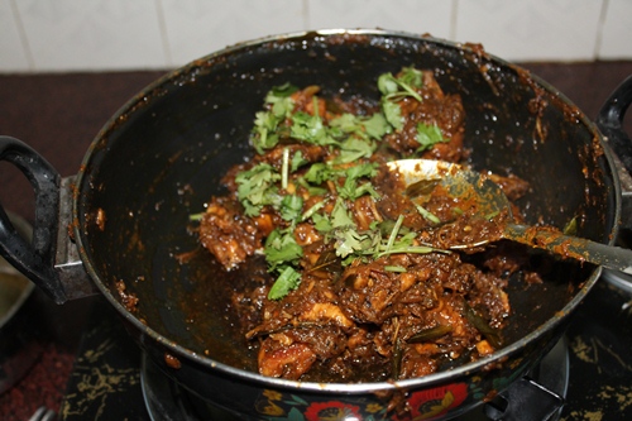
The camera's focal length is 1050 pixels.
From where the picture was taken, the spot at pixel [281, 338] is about 0.58 meters away.
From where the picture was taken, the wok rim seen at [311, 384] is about 0.49 meters away.
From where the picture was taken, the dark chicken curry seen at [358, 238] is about 0.61 meters away.
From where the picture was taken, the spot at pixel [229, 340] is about 0.61 meters away.
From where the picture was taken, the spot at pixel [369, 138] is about 0.69 meters away.
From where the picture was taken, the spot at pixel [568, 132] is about 0.61 meters away.
